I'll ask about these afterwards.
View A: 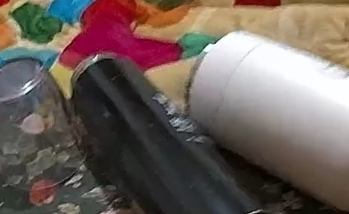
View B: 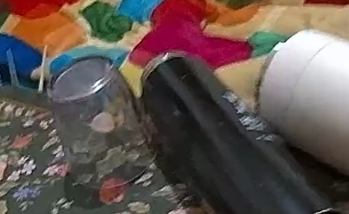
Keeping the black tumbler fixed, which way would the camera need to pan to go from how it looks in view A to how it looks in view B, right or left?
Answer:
left
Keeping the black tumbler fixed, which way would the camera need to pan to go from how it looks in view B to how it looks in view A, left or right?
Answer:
right
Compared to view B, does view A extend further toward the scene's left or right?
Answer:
right
